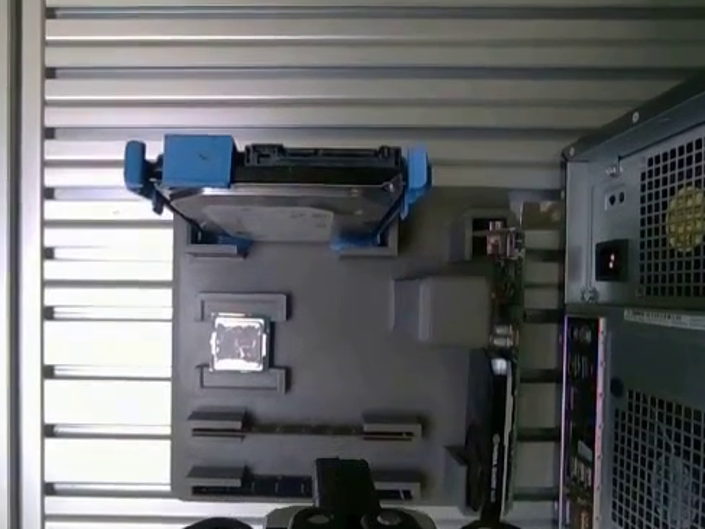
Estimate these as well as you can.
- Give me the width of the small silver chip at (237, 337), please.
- roughly 3.6cm
